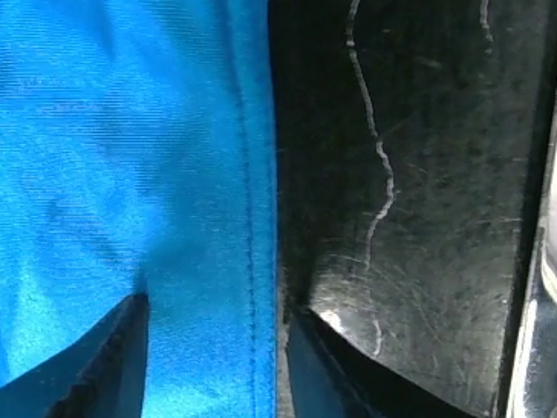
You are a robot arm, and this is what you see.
[request] whats closer to the camera the point at <155, 88> or the point at <152, 372>
Options: the point at <155, 88> | the point at <152, 372>
[reply] the point at <155, 88>
[request] Would you say the point at <205, 352> or the point at <68, 48> is farther from the camera?
Options: the point at <68, 48> | the point at <205, 352>
[reply] the point at <205, 352>
[request] I want to know how far the point at <498, 156> is from the camera.
Options: 12.8 centimetres | 6.3 centimetres
[reply] 12.8 centimetres
[request] What's the distance to the point at <410, 173> from the camera position?
Options: 58.1 centimetres | 13.0 centimetres | 21.5 centimetres | 35.3 centimetres
[reply] 13.0 centimetres
[request] Depth to the point at <320, 26>, please.
Options: 22.4 centimetres | 43.9 centimetres | 11.4 centimetres | 5.8 centimetres
[reply] 11.4 centimetres
